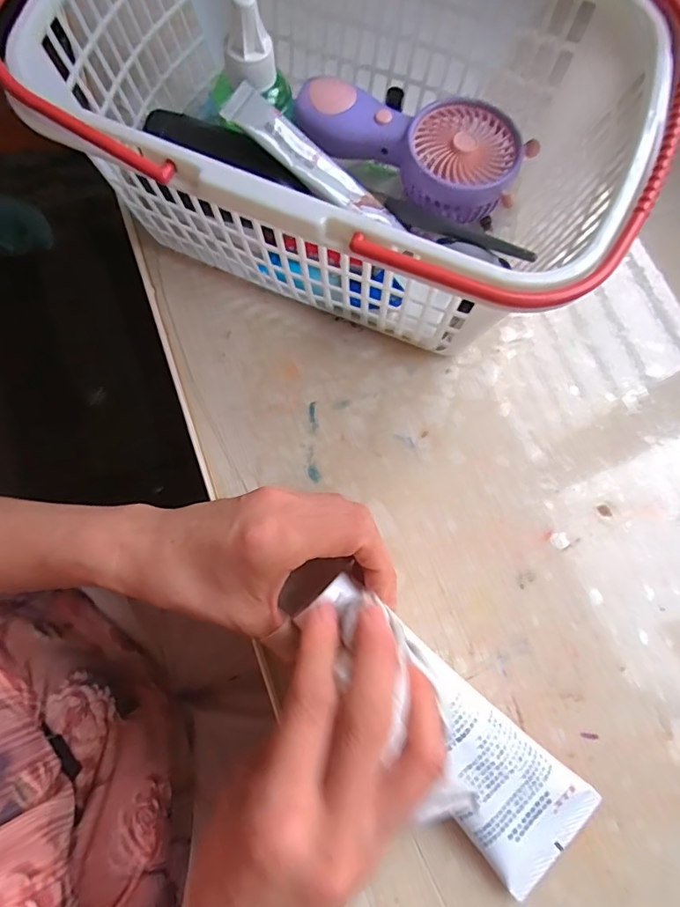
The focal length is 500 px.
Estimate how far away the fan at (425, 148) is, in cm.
29.2
